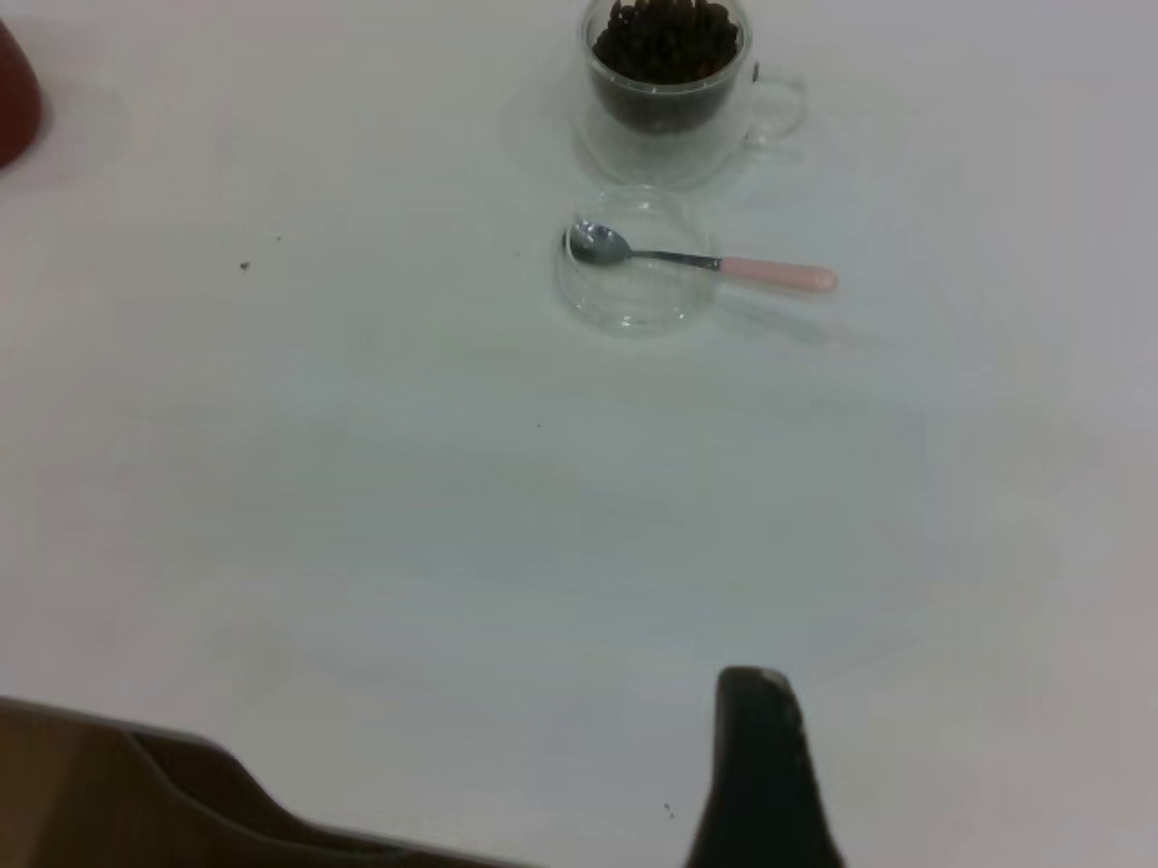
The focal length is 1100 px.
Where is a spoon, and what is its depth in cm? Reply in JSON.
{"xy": [597, 245], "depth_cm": 60.1}
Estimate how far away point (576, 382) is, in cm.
56.3
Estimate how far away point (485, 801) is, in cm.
46.2
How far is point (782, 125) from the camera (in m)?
0.645
